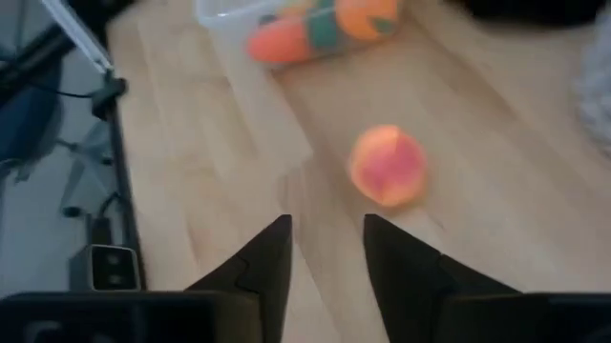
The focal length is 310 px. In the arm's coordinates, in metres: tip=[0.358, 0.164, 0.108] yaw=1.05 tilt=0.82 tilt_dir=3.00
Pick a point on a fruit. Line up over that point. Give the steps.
Fruit: at (387, 166)
Going straight down, the gripper lands at: (385, 262)
Offset right in the image ≈ 0.012 m
Offset up in the image ≈ 0.053 m
Image right, in the arm's axes = (cos(yaw), sin(yaw)) = (cos(1.05), sin(1.05)) = (0.498, 0.867)
Image up, in the arm's axes = (-sin(yaw), cos(yaw)) = (-0.867, 0.498)
Move = offset right × image right + offset up × image up = 0.012 × (0.498, 0.867) + 0.053 × (-0.867, 0.498) = (-0.040, 0.037) m
New position = tip + move = (0.358, 0.164) + (-0.040, 0.037) = (0.318, 0.201) m
Length of the move = √((-0.040)² + 0.037²) = 0.054 m
Lined up before moving (within 0.02 m)? 0.054 ≥ 0.02, so no
